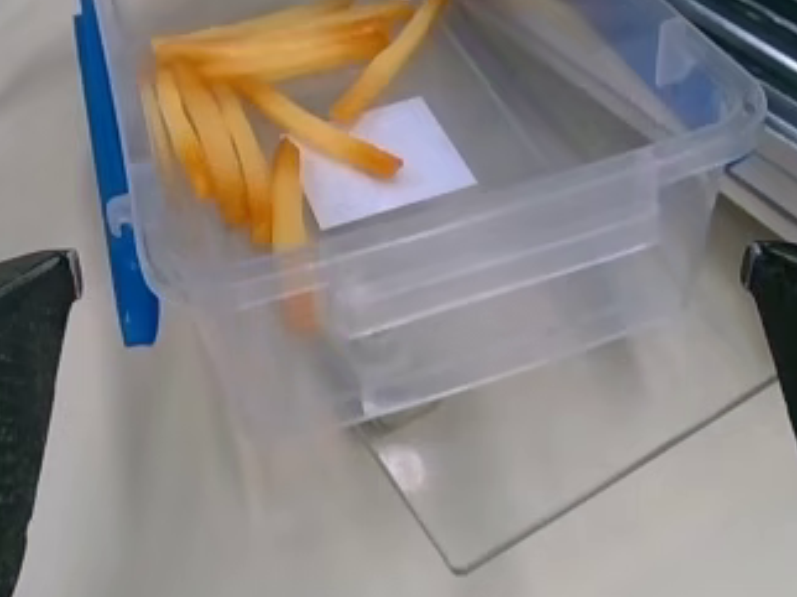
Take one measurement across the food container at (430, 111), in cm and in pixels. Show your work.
Actual size: about 14.0 cm
Edges: (130, 172), (722, 52)
Apparent size = sqrt((722 - 130)^2 + (172 - 52)^2) = 604 px
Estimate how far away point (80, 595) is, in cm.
24.5
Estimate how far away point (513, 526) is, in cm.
24.1
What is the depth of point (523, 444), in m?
0.258
